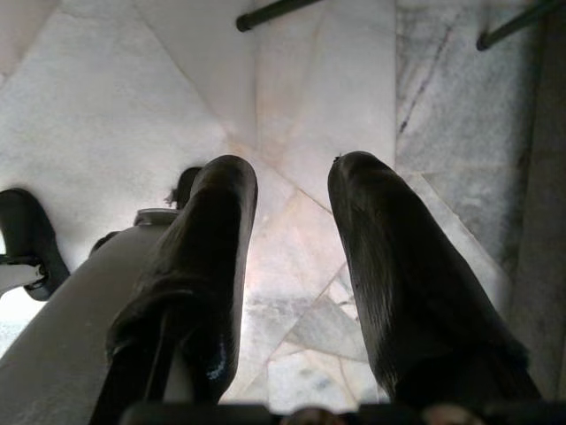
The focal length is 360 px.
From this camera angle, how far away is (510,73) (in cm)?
69.2

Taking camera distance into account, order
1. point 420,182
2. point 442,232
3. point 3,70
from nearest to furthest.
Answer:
point 442,232
point 3,70
point 420,182

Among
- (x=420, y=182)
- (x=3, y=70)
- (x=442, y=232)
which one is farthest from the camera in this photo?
(x=420, y=182)

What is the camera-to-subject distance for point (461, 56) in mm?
670

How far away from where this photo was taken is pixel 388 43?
2.126ft

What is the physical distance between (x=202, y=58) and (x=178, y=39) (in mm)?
49

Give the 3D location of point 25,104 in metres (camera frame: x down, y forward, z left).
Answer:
(-0.173, 0.581, 0.422)

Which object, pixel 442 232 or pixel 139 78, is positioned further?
pixel 139 78

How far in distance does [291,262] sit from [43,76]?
1.742 ft

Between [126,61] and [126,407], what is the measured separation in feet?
2.107

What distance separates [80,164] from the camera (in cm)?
60.1

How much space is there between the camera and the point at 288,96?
0.636m

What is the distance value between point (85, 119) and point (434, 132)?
63.5 centimetres

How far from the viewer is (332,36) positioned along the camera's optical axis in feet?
2.067

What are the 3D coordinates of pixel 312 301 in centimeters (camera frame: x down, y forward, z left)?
(18.3, 71.5, -6.1)

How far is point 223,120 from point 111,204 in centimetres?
24.3

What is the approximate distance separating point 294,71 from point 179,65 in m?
0.198

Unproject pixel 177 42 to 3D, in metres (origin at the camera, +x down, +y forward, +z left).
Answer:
(-0.281, 0.594, 0.176)

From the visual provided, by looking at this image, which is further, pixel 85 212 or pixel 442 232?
pixel 85 212

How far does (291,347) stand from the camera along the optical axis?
72.7 centimetres

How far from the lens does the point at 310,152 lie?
2.167 ft

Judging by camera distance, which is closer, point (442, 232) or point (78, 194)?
point (442, 232)

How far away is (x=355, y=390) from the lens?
2.516 feet
